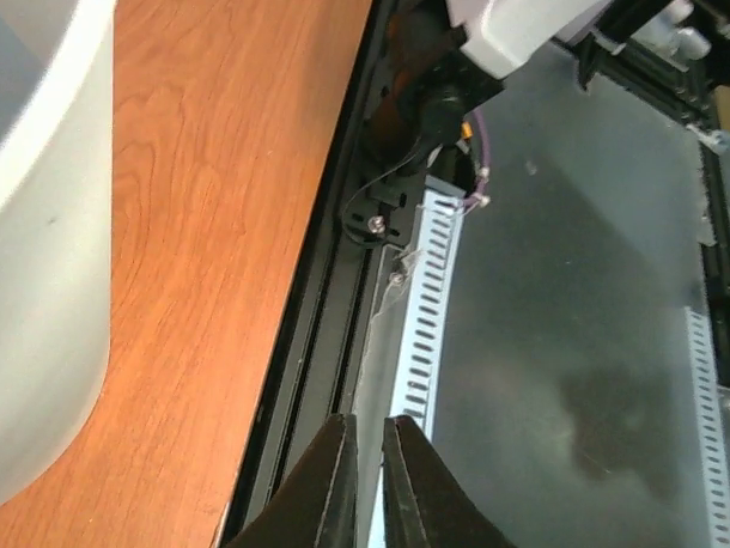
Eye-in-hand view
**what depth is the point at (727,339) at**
Roughly 0.561 m

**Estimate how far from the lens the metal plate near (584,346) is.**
Roughly 0.473 m

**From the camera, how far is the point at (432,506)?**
Roughly 0.058 m

